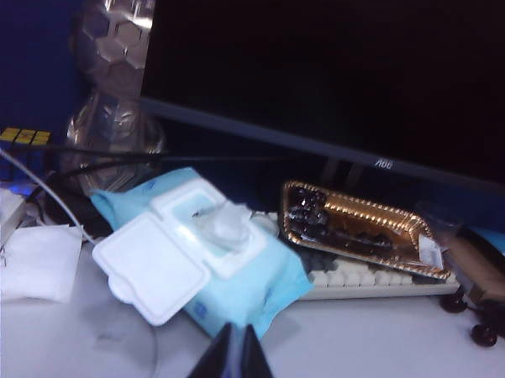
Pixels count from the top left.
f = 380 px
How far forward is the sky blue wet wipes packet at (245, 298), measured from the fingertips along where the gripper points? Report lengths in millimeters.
193 millimetres

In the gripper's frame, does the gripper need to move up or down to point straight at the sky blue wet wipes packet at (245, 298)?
down

